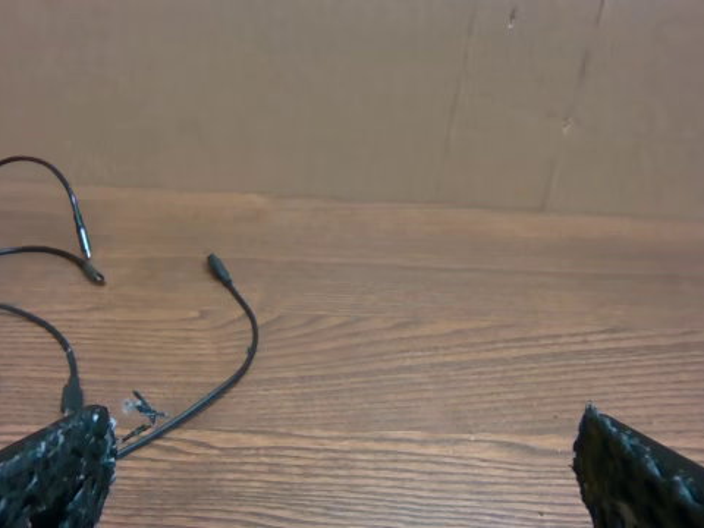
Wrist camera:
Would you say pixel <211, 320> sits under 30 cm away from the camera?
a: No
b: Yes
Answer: a
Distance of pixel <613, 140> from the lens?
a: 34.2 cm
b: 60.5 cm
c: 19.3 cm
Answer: b
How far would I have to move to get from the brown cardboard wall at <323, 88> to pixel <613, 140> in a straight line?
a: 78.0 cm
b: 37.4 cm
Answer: b
